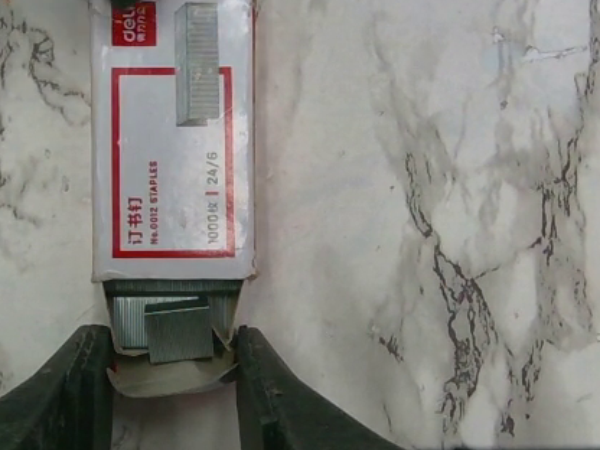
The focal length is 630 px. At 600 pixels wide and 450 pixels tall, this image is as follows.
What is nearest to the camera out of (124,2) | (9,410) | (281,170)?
(9,410)

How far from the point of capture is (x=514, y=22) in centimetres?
17.3

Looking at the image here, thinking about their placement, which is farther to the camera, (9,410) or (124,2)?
(124,2)

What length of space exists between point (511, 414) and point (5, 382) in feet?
0.42

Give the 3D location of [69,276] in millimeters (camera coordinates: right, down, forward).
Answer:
(-56, 12, 146)

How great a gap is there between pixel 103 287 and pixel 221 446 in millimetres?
49

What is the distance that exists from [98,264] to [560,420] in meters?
0.12

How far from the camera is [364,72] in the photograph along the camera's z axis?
0.16 meters

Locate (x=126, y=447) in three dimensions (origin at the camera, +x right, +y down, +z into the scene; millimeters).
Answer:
(-42, 55, 146)

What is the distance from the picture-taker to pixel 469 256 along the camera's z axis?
0.546 feet

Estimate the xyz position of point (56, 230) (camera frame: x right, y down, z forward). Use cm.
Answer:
(-5.9, 0.1, 14.6)

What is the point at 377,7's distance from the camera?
166 mm

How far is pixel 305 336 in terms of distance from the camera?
0.514 ft

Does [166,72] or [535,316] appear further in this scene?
[535,316]

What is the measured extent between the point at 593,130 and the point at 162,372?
125 millimetres

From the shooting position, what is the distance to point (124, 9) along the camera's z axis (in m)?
0.14

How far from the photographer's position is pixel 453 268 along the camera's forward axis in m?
0.17

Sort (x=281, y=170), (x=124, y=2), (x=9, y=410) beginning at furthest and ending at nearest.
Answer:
(x=281, y=170)
(x=124, y=2)
(x=9, y=410)

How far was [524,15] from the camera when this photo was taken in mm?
174

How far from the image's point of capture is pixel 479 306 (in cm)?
16.6

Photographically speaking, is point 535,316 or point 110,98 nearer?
point 110,98

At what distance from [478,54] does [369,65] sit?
0.092 feet

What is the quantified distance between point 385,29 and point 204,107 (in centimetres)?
5.6
